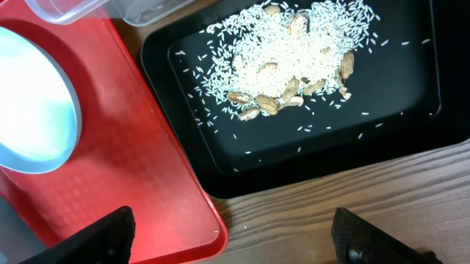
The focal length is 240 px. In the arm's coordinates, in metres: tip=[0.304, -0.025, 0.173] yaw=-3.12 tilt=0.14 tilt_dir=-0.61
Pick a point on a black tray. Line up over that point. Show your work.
Black tray: pixel (397, 84)
Where the gripper would land: (251, 108)
Error right in the picture ≈ 0.145 m
Error up in the picture ≈ 0.029 m
Picture right, in the arm's axes = (cos(yaw), sin(yaw)) = (cos(-3.12), sin(-3.12)) = (-1.000, -0.022)
Picture up, in the arm's axes = (-sin(yaw), cos(yaw)) = (0.022, -1.000)
Move = error right × picture right + error up × picture up = 0.145 × (-1.000, -0.022) + 0.029 × (0.022, -1.000) = (-0.144, -0.032) m
New position = tip + move = (0.304, -0.025) + (-0.144, -0.032) = (0.160, -0.057) m
Distance to move = √((-0.144)² + (-0.032)²) = 0.148 m
Lined up to begin with (within 0.02 m)? 0.148 ≥ 0.02, so no
